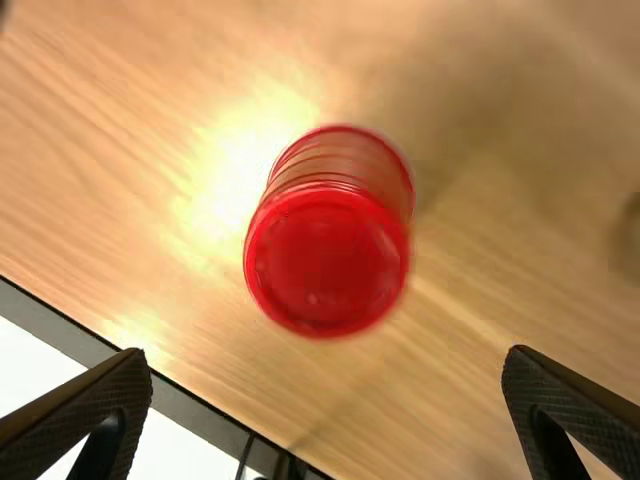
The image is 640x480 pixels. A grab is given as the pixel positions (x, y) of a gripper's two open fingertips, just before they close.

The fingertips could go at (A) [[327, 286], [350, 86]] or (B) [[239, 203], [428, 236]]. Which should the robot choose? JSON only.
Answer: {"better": "B", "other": "finger_hits_object"}

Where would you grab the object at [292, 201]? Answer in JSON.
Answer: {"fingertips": [[237, 216], [424, 257]]}

